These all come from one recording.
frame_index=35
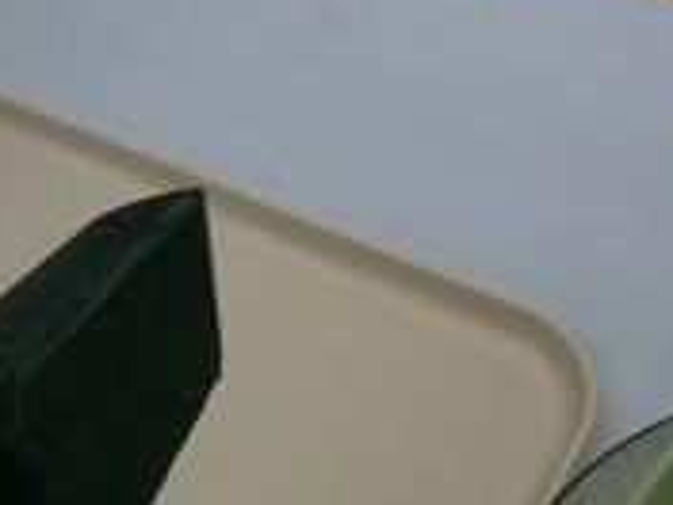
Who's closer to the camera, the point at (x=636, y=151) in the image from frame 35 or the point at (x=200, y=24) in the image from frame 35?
the point at (x=636, y=151) in the image from frame 35
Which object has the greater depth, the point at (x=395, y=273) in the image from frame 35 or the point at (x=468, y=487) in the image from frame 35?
the point at (x=395, y=273) in the image from frame 35
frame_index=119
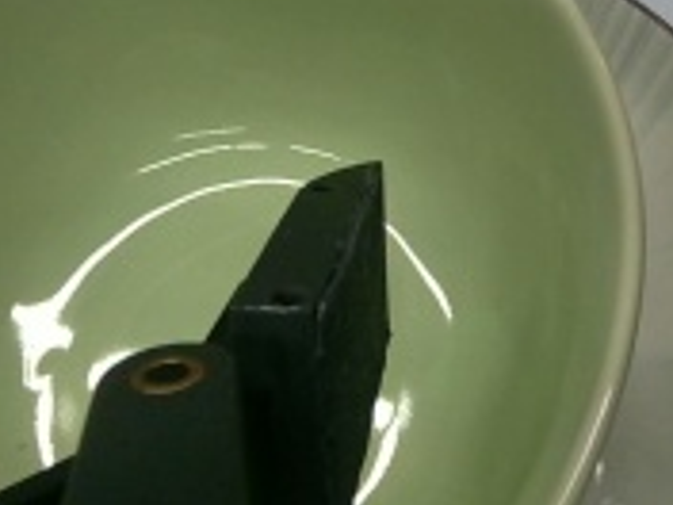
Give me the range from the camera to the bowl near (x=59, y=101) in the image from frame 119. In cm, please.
about 14.5 cm
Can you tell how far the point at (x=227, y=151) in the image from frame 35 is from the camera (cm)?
about 34.4 cm
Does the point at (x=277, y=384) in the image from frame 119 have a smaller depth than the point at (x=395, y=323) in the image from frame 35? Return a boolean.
true
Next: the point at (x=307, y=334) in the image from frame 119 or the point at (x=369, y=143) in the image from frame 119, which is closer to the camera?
the point at (x=307, y=334) in the image from frame 119
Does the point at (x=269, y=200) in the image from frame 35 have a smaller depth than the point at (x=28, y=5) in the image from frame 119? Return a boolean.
false
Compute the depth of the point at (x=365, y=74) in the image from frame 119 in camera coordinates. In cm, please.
about 13.8 cm
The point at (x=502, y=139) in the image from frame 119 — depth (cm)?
about 12.0 cm
